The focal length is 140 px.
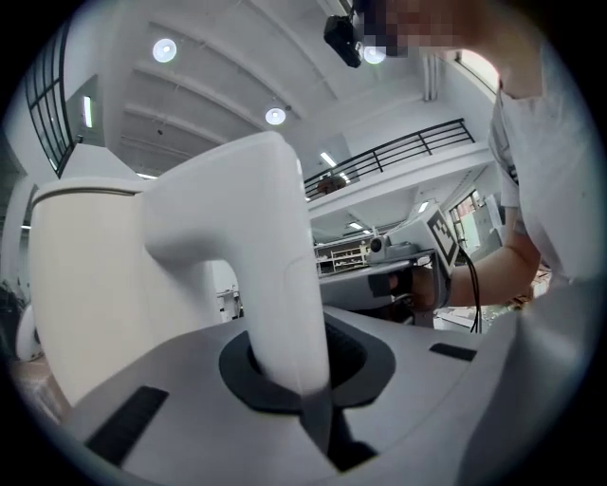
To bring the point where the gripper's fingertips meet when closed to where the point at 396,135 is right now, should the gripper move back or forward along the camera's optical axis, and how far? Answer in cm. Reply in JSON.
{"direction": "forward", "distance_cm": 266.1}

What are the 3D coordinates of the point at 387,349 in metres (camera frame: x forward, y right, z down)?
(0.050, 0.038, 0.050)

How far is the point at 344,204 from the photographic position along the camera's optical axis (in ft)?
10.99

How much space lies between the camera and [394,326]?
0.07 meters

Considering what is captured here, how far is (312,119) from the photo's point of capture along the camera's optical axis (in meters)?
3.58

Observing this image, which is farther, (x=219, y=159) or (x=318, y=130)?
(x=318, y=130)

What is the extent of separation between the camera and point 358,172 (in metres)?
3.40

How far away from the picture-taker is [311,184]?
450.9 cm

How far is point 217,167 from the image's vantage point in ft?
0.19

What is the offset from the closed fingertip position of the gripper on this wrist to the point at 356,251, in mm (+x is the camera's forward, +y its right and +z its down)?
(3676, 1462, 256)

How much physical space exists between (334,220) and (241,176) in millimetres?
4487

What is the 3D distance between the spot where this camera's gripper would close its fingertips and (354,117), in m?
4.99

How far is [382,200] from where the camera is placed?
3186 millimetres

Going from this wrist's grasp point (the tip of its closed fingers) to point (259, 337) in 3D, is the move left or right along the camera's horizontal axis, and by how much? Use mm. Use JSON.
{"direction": "left", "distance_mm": 28}

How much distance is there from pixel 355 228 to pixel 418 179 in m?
3.01

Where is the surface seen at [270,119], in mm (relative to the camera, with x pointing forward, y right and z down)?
(2953, -807, -3068)

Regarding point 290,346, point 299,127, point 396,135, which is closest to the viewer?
point 290,346

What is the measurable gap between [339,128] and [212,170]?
4.94 metres

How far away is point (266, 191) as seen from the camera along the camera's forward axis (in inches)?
2.22

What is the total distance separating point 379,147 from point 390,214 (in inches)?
82.92

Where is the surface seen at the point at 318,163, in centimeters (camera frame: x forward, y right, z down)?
(475.5, 55.7, -272.9)

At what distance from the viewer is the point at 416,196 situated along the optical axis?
321.0 cm

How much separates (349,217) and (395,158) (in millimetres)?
2119

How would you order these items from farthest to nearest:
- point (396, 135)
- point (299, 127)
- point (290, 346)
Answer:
1. point (299, 127)
2. point (396, 135)
3. point (290, 346)

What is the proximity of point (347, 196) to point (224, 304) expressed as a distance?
3598 millimetres

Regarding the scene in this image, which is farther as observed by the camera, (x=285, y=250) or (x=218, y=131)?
(x=218, y=131)
